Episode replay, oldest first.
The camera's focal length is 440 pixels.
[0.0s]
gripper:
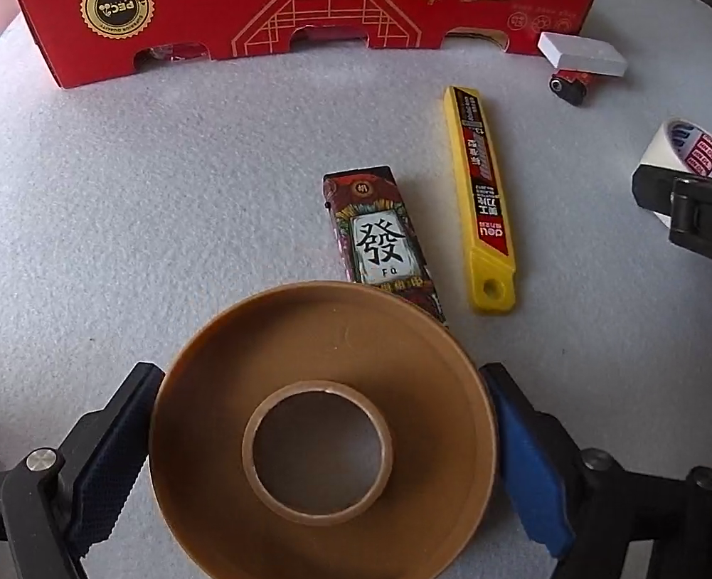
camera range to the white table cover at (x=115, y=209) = 14.2 cm.
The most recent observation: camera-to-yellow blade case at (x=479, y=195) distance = 14.5 cm.
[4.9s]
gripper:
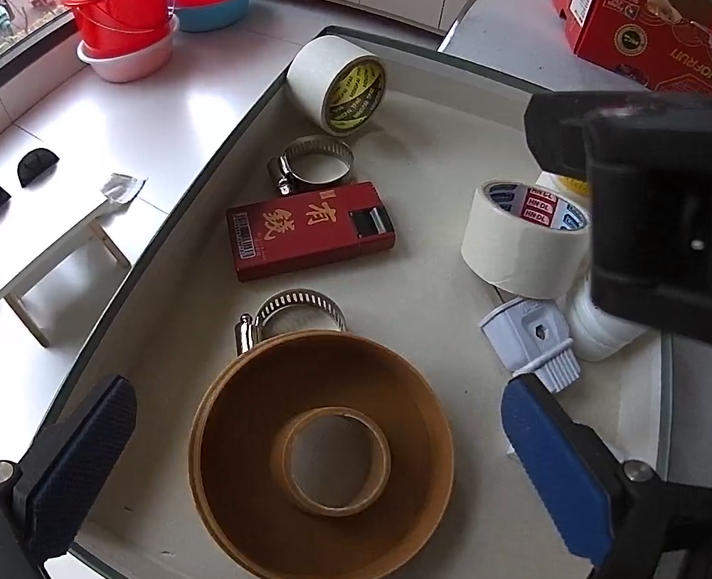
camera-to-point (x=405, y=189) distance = 21.1 cm.
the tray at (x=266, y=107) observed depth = 19.6 cm.
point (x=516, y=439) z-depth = 10.3 cm.
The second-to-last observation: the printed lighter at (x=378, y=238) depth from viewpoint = 13.3 cm.
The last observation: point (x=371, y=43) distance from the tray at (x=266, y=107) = 9.0 cm.
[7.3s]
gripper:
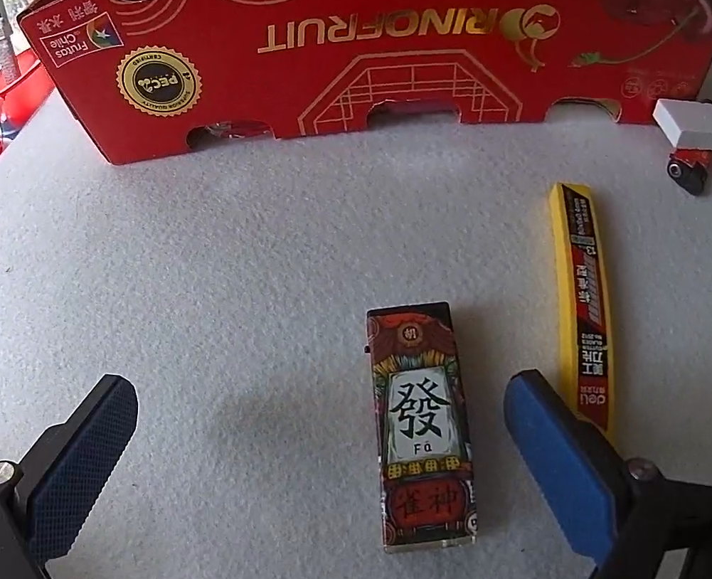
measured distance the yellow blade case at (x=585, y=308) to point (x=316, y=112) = 12.1 cm.
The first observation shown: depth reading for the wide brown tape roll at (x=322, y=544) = 9.0 cm.
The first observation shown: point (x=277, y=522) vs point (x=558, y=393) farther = Point (x=558, y=393).
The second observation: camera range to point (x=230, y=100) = 104.4 cm.
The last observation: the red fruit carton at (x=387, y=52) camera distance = 13.7 cm.
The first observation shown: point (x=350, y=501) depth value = 8.9 cm.
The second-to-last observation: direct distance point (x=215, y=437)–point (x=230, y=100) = 110.4 cm.
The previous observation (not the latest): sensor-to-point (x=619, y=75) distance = 33.1 cm.
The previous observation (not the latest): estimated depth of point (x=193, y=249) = 17.0 cm.
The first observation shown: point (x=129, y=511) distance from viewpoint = 10.0 cm.
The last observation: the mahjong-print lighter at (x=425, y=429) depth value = 10.3 cm.
